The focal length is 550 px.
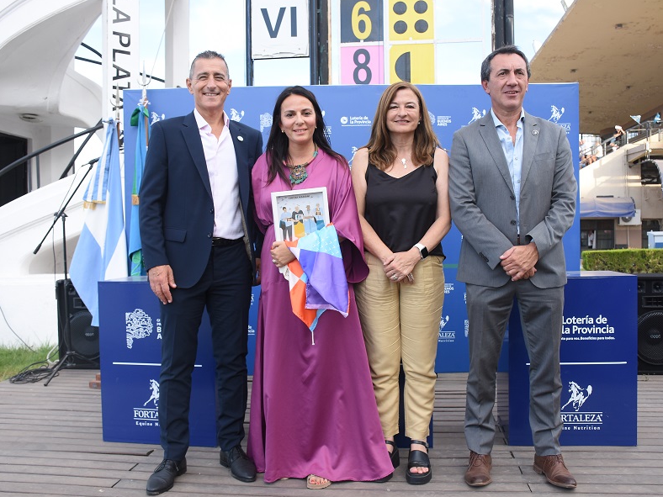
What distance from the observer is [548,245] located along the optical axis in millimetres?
2755

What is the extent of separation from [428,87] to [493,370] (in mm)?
2971

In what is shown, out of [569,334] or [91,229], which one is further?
[91,229]

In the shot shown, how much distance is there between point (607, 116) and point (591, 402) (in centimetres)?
3338

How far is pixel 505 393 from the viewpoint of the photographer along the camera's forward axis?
347 cm

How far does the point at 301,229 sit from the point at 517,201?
113 centimetres

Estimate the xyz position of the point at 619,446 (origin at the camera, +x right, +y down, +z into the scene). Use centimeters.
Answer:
(174, 120, 332)

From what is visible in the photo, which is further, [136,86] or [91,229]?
[136,86]

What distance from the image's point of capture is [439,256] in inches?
120

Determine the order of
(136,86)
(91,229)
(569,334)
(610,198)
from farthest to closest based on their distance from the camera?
1. (610,198)
2. (136,86)
3. (91,229)
4. (569,334)

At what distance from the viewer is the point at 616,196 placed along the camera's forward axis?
24.0m

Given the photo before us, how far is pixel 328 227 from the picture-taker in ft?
9.21

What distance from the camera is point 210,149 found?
3.04 m

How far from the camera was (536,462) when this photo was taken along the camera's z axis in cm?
297

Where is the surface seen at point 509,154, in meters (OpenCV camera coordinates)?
(0.94, -0.50, 2.92)

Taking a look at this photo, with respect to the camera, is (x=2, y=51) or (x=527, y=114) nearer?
(x=527, y=114)

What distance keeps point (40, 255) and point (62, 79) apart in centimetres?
312

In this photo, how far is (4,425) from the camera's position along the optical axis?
156 inches

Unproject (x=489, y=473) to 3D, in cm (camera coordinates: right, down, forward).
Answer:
(83, 118, 290)

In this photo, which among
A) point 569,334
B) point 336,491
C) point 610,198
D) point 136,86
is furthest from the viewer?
point 610,198

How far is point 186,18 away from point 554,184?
7.68 m

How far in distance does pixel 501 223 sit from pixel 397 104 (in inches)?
33.0

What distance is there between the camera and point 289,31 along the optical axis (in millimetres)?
5616
